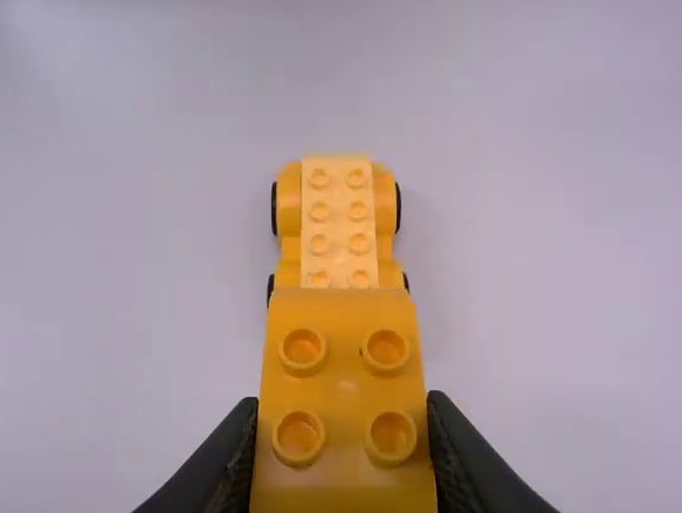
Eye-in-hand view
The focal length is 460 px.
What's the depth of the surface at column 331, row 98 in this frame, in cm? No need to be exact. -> about 27 cm
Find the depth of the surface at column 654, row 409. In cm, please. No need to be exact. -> about 21 cm
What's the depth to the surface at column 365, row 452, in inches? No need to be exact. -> about 3 in
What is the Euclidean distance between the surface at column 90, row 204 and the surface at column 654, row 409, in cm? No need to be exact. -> about 29 cm
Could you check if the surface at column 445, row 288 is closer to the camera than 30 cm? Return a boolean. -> true
